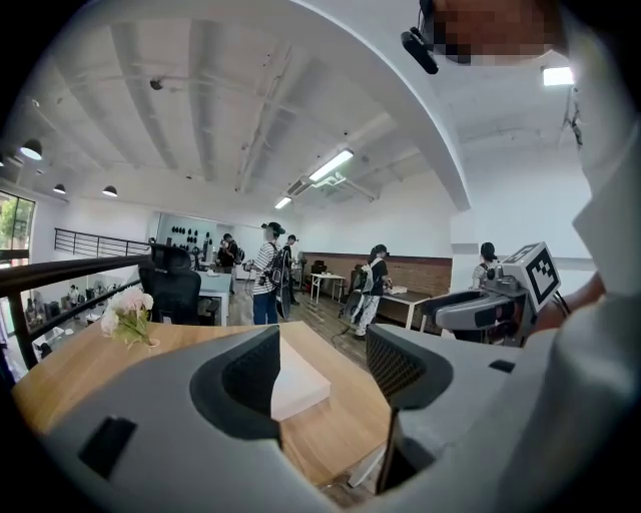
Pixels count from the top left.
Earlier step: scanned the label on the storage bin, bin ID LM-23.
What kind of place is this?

It's a large indoor workspace with white walls, a white beamed ceiling and desks.

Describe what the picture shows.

A fisheye view past two dark gripper jaws shows a wooden table with pale flowers and a white block-like object, with several people standing in a large white room behind it.

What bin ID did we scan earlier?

The bin ID scanned earlier was LM-23.

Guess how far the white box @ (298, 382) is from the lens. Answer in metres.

0.36 metres.

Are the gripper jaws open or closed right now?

Open

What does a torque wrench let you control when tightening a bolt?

The torque applied to it

